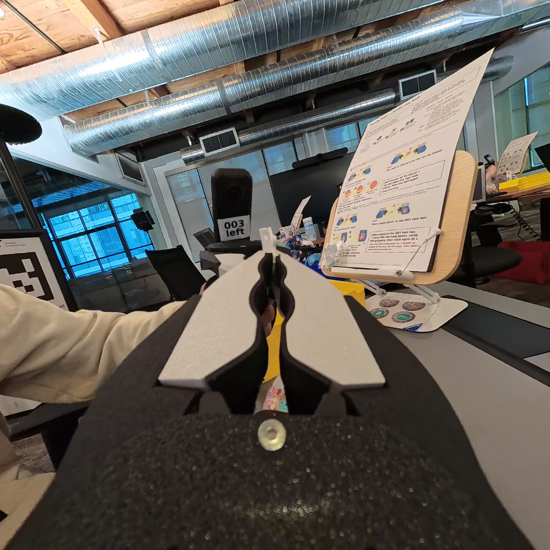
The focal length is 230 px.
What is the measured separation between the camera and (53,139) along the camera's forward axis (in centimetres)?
282.3

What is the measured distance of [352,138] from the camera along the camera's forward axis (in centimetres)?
475.5

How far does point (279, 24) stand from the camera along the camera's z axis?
2.202 m

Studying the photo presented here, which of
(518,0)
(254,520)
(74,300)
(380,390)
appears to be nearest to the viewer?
(254,520)

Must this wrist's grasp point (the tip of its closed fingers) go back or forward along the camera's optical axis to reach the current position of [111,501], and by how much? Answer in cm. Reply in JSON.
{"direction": "back", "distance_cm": 10.3}

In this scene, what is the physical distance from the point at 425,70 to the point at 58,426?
6229mm

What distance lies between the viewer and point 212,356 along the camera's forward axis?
69 millimetres

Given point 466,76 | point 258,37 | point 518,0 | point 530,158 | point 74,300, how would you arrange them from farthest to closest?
point 530,158 > point 518,0 > point 258,37 > point 74,300 > point 466,76

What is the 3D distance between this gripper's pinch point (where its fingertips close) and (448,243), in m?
0.362

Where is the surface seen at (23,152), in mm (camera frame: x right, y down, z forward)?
(-2653, -1291, 2432)

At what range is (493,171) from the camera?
2.602m

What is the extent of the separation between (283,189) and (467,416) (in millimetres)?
3956

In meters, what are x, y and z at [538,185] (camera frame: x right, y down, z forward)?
(2.399, -0.815, 2.102)

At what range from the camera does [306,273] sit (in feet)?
0.352

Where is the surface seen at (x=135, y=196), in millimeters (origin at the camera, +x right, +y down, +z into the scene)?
(-2901, -1628, 4813)

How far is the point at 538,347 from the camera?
1.105 ft

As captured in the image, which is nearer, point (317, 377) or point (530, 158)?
point (317, 377)

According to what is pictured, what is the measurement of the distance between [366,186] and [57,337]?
0.670 m

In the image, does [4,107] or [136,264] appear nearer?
[4,107]

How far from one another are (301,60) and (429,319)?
3.627 metres

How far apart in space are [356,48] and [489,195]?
2.374m

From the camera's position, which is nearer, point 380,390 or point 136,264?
point 380,390

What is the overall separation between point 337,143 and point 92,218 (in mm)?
5255

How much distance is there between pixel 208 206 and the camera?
4852 mm

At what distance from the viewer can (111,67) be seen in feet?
7.202

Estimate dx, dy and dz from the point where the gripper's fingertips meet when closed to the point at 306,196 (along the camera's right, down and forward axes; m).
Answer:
(0.527, -1.310, 3.732)

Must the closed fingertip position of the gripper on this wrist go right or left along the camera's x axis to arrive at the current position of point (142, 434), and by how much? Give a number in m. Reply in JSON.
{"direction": "left", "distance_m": 0.029}
